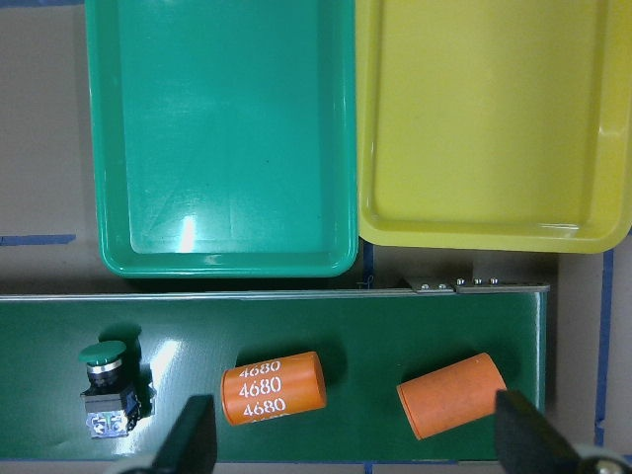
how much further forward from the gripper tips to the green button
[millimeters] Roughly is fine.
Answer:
232 millimetres.
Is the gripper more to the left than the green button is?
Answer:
Nope.
